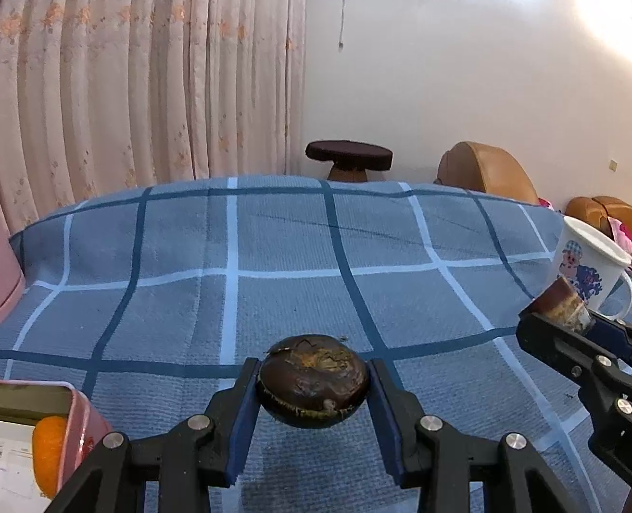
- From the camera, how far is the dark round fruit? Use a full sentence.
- The z-distance from the camera to the dark round fruit is 9.6cm.
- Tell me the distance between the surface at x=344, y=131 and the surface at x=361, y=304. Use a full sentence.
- distance from the surface at x=344, y=131 to the surface at x=361, y=304 is roughly 240.0cm
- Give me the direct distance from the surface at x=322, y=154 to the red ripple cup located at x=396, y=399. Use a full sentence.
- I can't answer that: there isn't a red ripple cup in the photo.
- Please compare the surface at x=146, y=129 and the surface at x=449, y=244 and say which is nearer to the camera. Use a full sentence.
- Measured from the camera, the closer of the surface at x=146, y=129 and the surface at x=449, y=244 is the surface at x=449, y=244.
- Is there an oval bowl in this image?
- No.
